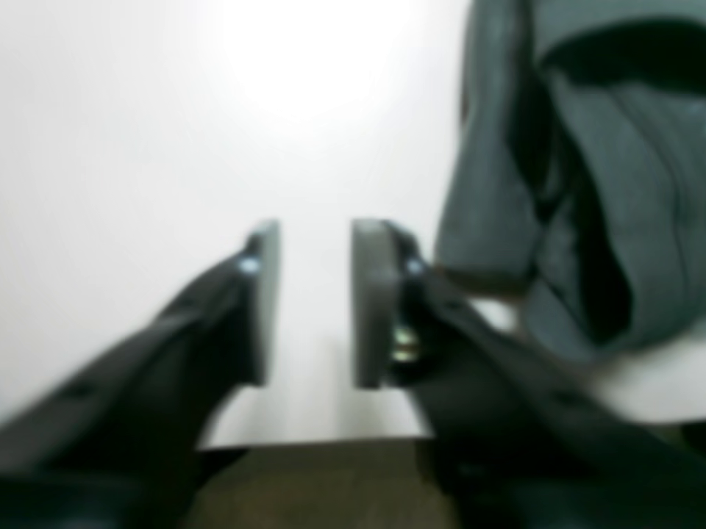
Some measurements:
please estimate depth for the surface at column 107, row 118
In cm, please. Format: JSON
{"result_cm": 16.7}
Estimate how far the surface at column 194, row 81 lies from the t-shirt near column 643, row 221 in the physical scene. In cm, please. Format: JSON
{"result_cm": 18.1}
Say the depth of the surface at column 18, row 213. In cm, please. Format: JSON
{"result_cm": 16.9}
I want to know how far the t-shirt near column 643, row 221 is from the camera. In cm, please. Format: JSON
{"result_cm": 14.1}
